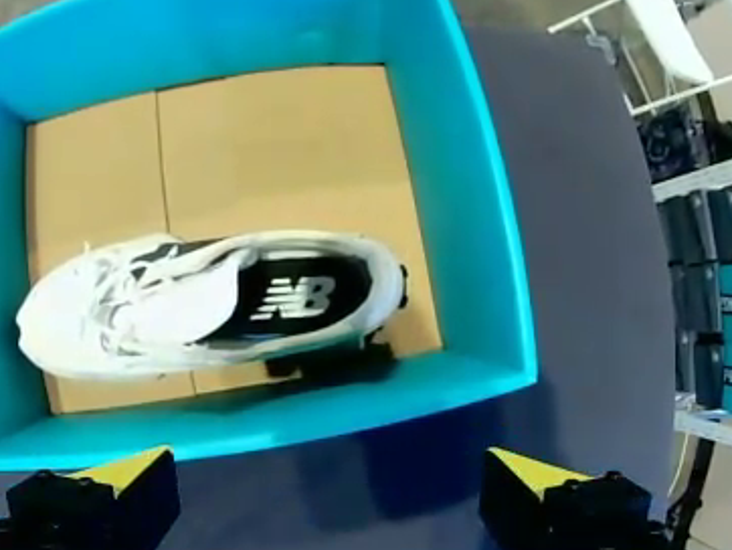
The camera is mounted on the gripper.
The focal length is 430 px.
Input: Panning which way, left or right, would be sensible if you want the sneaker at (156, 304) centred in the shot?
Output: left
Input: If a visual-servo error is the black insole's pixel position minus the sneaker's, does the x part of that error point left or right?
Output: right
